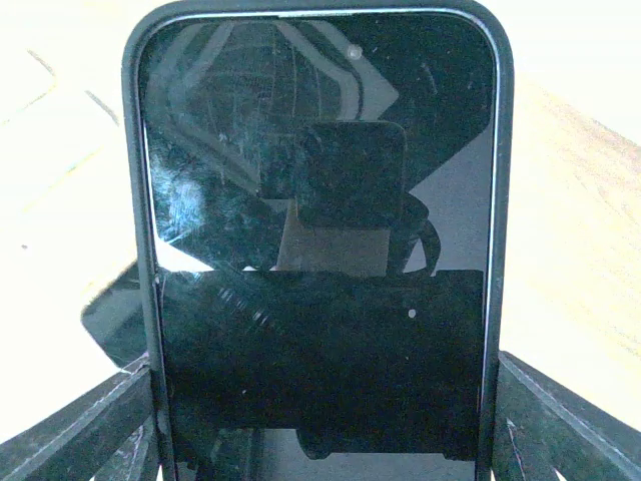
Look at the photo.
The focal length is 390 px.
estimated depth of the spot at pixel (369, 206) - 0.080 m
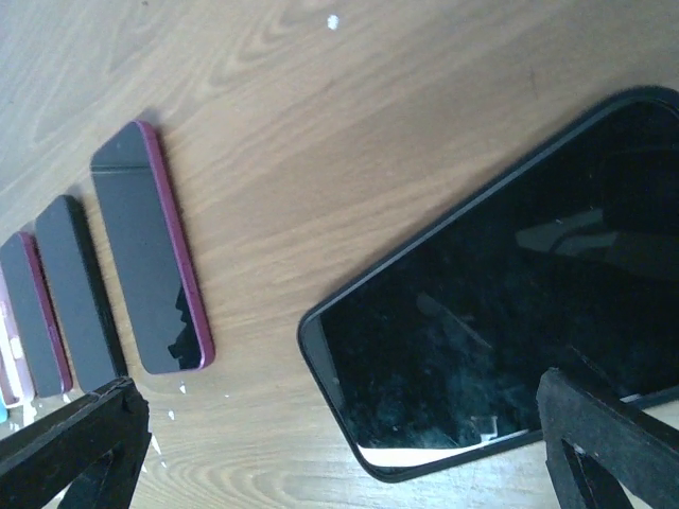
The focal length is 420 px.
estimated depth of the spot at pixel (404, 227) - 0.156 m
